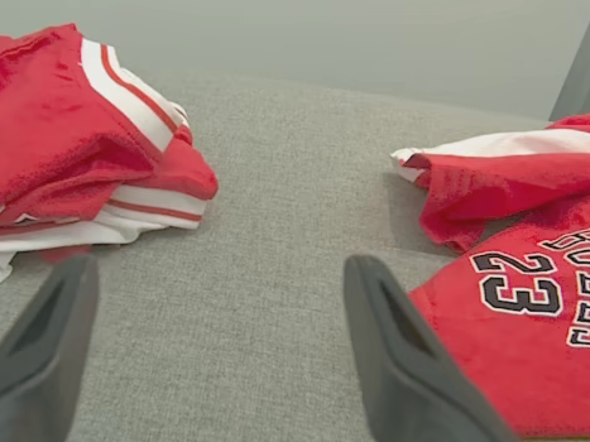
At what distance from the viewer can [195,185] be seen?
281 millimetres

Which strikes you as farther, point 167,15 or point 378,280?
point 167,15

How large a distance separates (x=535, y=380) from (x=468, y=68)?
24.38 inches

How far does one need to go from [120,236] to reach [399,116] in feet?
0.836

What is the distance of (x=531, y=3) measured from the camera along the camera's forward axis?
752 mm

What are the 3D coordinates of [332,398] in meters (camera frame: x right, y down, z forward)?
(0.014, 0.067, 0.234)

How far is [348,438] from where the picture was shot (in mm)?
223

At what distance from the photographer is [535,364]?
242mm

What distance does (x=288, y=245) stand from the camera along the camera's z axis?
30.2 centimetres

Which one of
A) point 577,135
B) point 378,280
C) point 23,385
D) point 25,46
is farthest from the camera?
point 577,135

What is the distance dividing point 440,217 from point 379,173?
73mm

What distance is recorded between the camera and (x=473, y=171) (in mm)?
289

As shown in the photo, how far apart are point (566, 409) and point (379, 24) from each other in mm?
613

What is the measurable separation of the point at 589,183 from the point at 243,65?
22.03 inches

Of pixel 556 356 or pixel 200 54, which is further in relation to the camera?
pixel 200 54

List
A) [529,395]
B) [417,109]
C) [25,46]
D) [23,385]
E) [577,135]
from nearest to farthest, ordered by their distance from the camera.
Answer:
[23,385] < [529,395] < [25,46] < [577,135] < [417,109]

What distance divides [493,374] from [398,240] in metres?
0.097

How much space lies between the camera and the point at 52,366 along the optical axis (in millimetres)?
74

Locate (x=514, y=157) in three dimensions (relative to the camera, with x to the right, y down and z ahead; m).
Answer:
(0.101, -0.030, 0.306)

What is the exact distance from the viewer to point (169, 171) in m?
0.274

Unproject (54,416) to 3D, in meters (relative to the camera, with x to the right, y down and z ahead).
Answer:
(-0.031, 0.025, 0.075)

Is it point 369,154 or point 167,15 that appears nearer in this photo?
point 369,154

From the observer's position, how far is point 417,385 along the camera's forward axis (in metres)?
0.081
